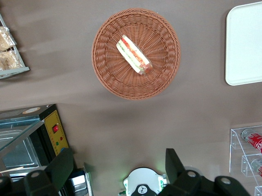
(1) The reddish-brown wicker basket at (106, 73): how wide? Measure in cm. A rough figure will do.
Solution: approx. 29 cm
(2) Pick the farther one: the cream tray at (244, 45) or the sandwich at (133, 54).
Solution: the cream tray
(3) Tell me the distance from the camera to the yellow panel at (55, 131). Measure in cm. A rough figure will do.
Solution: approx. 62 cm
